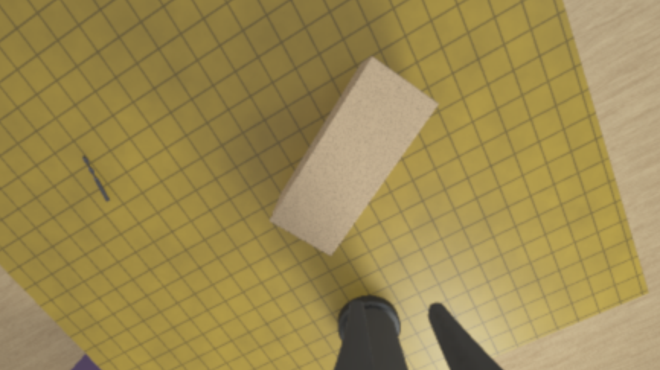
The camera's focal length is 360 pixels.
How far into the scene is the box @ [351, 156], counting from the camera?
Approximately 13.6 inches.
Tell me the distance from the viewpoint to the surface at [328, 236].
Approximately 14.4 inches.
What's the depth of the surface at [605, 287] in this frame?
Approximately 19.6 inches.
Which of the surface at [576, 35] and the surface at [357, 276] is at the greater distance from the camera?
The surface at [576, 35].
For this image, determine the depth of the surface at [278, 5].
Approximately 15.9 inches.
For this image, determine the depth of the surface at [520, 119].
Approximately 17.2 inches.
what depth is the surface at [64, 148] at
Approximately 17.3 inches.
